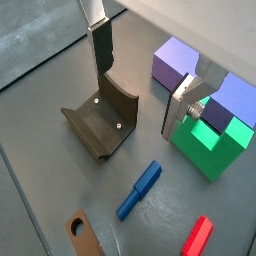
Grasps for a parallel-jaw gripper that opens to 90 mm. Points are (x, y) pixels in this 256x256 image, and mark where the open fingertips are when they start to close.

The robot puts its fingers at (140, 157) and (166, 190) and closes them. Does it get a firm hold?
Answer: Yes

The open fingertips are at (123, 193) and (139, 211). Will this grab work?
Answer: Yes

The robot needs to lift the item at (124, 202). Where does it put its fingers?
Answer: [[130, 180], [148, 203]]

